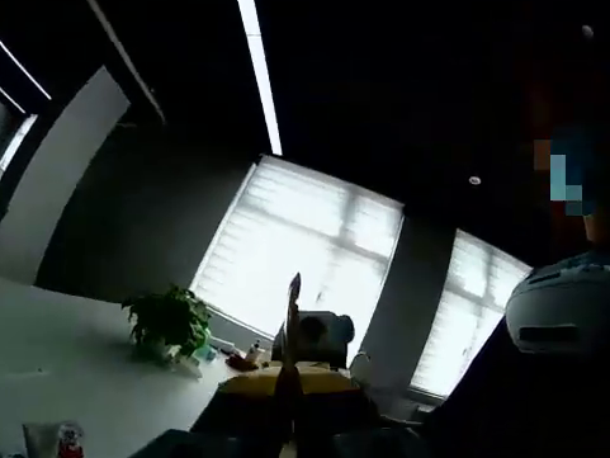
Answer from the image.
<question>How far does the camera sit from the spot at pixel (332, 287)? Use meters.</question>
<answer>2.518 m</answer>
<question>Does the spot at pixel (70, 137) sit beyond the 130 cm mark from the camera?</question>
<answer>Yes</answer>
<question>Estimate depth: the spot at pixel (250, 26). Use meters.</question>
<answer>1.261 m</answer>
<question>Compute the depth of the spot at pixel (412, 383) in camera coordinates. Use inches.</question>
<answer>86.0 in</answer>
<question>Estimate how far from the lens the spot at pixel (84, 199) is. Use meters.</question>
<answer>2.698 m</answer>
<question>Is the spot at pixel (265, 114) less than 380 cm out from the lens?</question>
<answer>Yes</answer>
